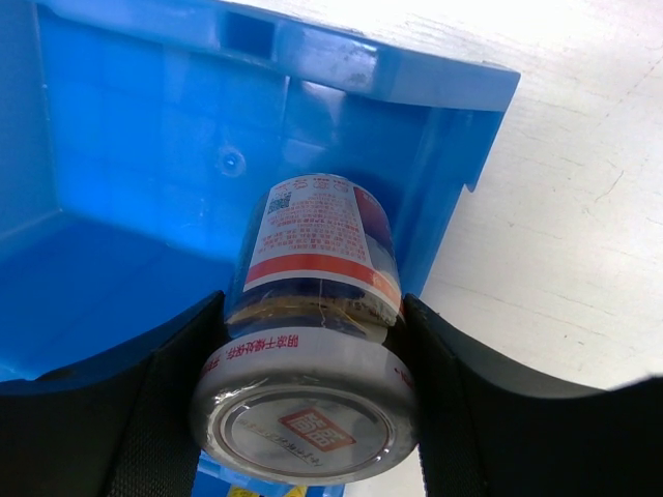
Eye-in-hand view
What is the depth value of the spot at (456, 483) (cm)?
8.3 cm.
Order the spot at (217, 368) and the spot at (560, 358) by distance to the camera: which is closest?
The spot at (217, 368).
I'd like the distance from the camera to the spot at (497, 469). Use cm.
6.5 cm.
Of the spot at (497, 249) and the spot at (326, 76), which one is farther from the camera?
The spot at (497, 249).
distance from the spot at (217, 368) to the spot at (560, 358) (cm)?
21.4 cm.
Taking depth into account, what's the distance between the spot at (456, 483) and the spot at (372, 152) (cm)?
15.2 cm.
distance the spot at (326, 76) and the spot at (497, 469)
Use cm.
8.1 cm.
